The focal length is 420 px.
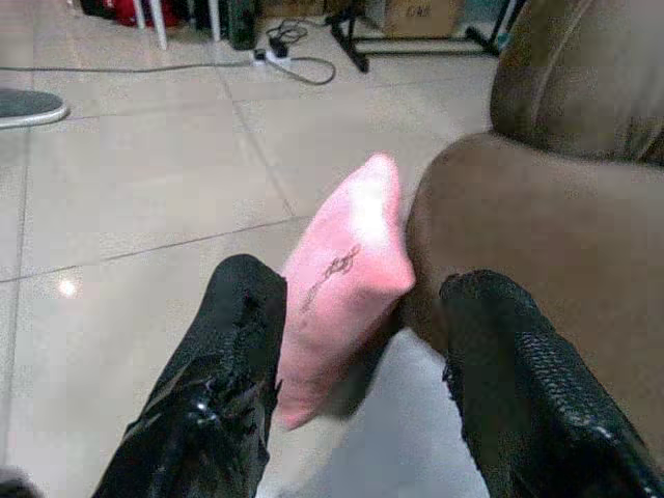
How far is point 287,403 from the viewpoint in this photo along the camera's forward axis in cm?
65.0

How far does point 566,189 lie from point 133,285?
0.766 meters

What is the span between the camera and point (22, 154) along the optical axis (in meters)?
1.056

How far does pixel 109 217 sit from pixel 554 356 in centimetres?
103.2

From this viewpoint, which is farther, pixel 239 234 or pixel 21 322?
pixel 239 234

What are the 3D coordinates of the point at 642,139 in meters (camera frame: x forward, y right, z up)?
(0.600, 0.440, 0.153)

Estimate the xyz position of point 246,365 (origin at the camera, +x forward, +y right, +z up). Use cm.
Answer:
(6.5, -1.3, -1.8)

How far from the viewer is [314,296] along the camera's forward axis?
0.536 metres

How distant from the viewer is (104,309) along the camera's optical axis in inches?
31.05

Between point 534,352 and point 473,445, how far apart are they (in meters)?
0.026

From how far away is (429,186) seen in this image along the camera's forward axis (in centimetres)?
55.1

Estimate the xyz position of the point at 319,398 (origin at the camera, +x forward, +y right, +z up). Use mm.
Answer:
(648, -24, -235)

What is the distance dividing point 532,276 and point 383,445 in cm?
21.3

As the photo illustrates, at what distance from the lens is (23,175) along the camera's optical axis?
3.288 feet

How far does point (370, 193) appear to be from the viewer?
22.23 inches

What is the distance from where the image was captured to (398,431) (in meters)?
0.355

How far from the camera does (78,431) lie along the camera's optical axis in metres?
0.638

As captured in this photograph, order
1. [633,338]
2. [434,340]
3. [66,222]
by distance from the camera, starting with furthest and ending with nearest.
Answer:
[66,222]
[434,340]
[633,338]

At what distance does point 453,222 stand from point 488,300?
415mm

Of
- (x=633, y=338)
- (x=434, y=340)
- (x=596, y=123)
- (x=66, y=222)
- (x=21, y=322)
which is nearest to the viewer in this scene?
(x=633, y=338)

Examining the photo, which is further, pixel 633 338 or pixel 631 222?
pixel 631 222

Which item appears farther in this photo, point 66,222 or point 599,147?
point 66,222

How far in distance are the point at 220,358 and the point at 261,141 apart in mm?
1192
